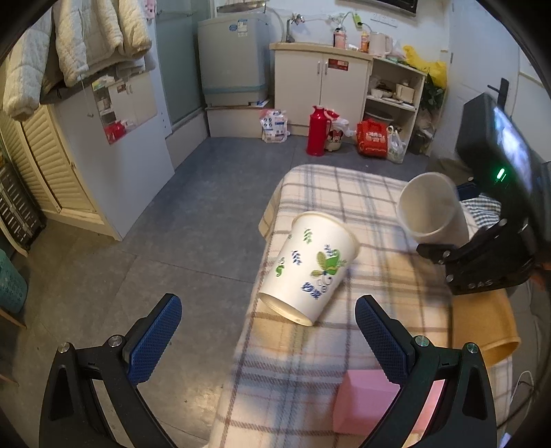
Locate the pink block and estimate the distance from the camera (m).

<365, 403>, 0.10 m

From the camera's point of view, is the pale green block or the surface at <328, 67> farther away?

no pale green block visible

